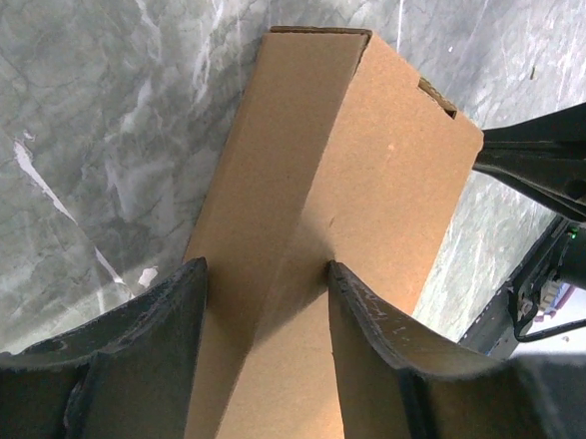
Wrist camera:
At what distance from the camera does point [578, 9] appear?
roughly 340mm
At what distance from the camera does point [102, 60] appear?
roughly 127mm
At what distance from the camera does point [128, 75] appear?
roughly 133mm
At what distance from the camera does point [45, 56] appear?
roughly 117mm
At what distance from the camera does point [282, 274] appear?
roughly 127mm
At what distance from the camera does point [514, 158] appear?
roughly 195mm
